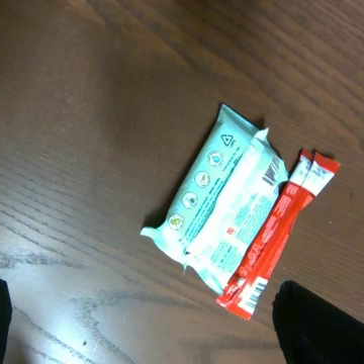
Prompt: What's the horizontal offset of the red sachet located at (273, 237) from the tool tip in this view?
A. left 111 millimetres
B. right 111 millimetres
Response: B

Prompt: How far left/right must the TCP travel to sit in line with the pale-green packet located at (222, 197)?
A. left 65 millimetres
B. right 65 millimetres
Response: B

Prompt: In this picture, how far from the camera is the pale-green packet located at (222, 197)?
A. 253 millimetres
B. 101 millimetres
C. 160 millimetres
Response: A

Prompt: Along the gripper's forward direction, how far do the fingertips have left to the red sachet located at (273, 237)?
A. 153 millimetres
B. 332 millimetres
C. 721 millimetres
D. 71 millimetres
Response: A

